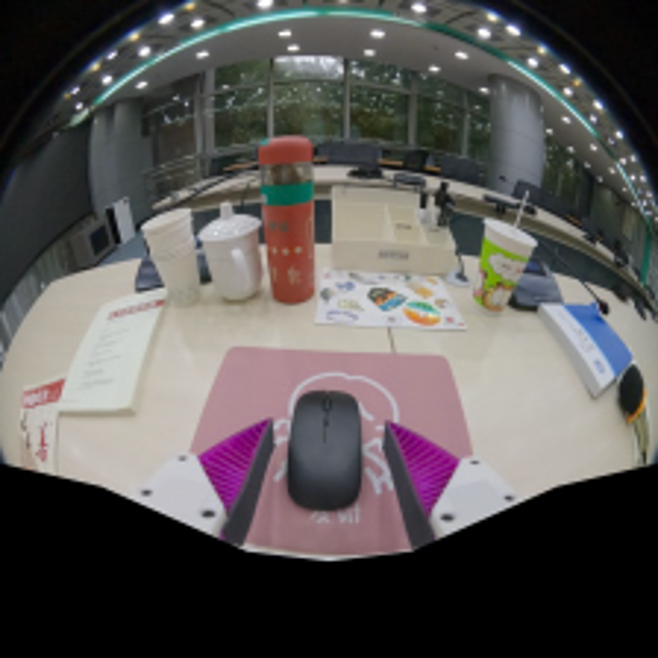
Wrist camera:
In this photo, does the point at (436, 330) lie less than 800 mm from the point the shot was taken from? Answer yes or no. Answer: Yes
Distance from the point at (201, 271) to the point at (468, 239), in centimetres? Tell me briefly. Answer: Measured in 3D, the distance from the point at (468, 239) to the point at (201, 271) is 238.7 cm.
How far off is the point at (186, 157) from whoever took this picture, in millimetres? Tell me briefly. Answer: The z-distance from the camera to the point at (186, 157) is 3433 mm.
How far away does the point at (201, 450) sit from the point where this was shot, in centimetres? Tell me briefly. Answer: From where the picture was taken, the point at (201, 450) is about 19.4 cm away.
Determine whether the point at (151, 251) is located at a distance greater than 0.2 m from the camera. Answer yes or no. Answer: Yes
